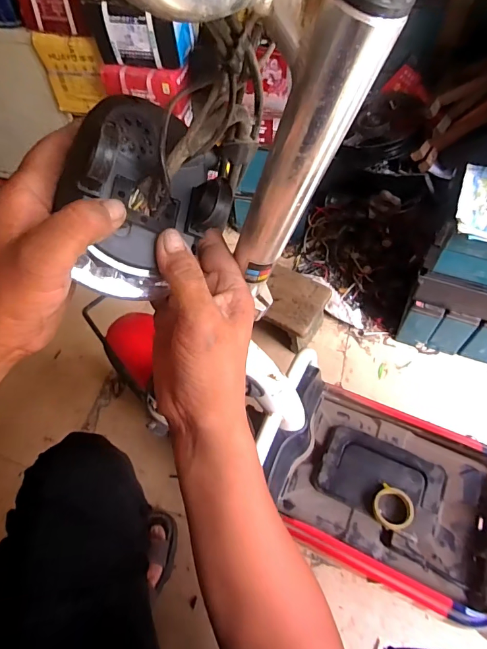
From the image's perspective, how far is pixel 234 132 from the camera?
28.7cm

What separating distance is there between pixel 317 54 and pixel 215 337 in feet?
0.520

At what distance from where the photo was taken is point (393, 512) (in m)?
0.603

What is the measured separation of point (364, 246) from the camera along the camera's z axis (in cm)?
117.4

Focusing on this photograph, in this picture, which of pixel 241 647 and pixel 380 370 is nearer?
pixel 241 647

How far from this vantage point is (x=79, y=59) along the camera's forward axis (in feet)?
3.323

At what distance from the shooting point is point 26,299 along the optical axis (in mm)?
223

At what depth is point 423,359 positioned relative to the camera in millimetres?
1080

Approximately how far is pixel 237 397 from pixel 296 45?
7.96 inches

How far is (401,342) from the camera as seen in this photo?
3.596 feet

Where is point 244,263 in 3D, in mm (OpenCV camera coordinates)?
(0, -46, 303)

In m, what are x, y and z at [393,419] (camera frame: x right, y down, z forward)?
(0.261, 0.164, 0.695)

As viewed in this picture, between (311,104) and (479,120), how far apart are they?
3.439 feet

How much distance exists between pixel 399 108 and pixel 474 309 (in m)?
0.616

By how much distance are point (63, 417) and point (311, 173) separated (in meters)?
0.979

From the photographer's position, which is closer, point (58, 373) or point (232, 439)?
point (232, 439)

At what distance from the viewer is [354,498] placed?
0.631m

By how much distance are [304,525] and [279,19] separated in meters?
0.636

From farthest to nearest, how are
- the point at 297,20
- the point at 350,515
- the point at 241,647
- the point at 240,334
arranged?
the point at 350,515 → the point at 241,647 → the point at 240,334 → the point at 297,20

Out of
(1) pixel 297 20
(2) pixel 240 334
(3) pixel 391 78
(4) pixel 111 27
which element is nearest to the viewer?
(1) pixel 297 20

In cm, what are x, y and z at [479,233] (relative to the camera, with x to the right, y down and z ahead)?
(42.4, -16.3, 71.6)

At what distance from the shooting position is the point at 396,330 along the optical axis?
1.129m

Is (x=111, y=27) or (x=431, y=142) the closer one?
(x=111, y=27)
